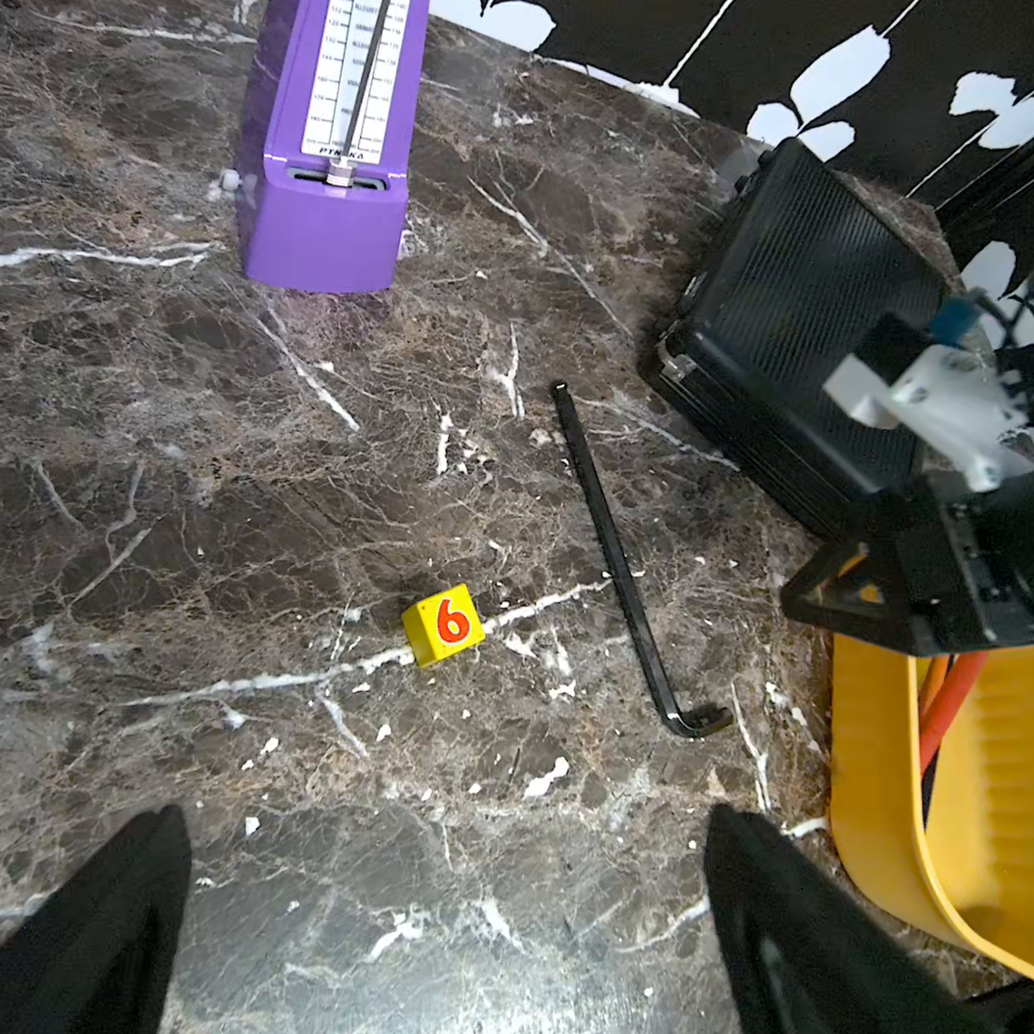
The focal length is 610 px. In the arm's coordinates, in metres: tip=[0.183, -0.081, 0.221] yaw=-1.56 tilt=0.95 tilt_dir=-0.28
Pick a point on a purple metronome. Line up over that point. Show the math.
Purple metronome: pixel (327, 129)
Going straight down, the gripper lands at: (284, 808)
Offset right in the image ≈ -0.024 m (measured parallel to the ground, though from here the point appears right of the landing spot)
Offset up in the image ≈ 0.286 m
Image right, in the arm's axes = (cos(yaw), sin(yaw)) = (cos(-1.56), sin(-1.56)) = (0.011, -1.000)
Image up, in the arm's axes = (-sin(yaw), cos(yaw)) = (1.000, 0.011)
Move = offset right · image right + offset up · image up = -0.024 · (0.011, -1.000) + 0.286 · (1.000, 0.011) = (0.286, 0.027) m
Target = tip + move = (0.183, -0.081) + (0.286, 0.027) = (0.469, -0.054) m
Length of the move = √(0.286² + 0.027²) = 0.287 m
Lined up to begin with (within 0.02 m)? 0.287 ≥ 0.02, so no
